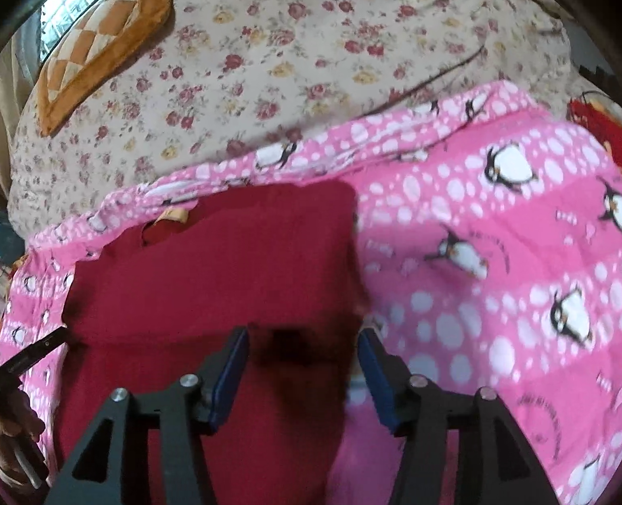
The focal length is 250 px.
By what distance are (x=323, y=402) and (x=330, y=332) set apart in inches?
1.54

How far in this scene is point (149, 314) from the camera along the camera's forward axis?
0.175 metres

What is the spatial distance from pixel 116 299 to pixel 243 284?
174 millimetres

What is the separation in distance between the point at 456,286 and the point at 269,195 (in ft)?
0.608

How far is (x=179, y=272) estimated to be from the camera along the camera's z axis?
7.56 inches

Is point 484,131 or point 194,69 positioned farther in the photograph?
point 194,69

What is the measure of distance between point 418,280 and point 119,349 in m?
0.270

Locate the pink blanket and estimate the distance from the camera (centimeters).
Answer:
(494,276), 14.3 centimeters

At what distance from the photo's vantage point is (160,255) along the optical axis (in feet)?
0.705

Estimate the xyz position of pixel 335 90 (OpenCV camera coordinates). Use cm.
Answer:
(2.9, -18.4, 23.6)

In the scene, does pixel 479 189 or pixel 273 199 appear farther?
pixel 273 199

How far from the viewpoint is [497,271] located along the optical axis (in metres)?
0.145

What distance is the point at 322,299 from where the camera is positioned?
0.130m

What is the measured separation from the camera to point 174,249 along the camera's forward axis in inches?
8.32

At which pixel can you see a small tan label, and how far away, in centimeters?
(175, 214), 26.9 centimeters

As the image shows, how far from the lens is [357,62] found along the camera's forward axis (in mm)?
228

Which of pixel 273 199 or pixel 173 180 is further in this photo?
pixel 173 180

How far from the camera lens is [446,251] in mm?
164

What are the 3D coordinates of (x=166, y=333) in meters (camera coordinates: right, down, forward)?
(-0.110, 0.060, 0.158)

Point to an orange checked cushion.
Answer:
(98, 46)
